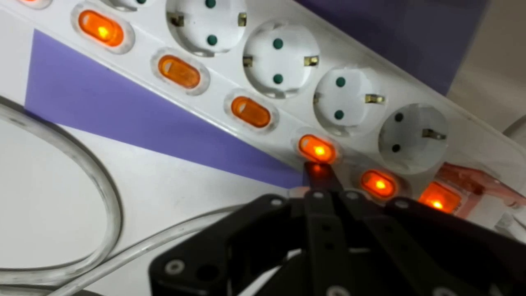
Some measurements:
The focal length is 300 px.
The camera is 0.199 metres above the table.
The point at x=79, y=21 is 0.036 metres above the table.
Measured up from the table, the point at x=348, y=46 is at 0.041 metres.
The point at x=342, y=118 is 0.022 metres above the table.
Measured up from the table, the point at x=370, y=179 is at 0.039 metres.
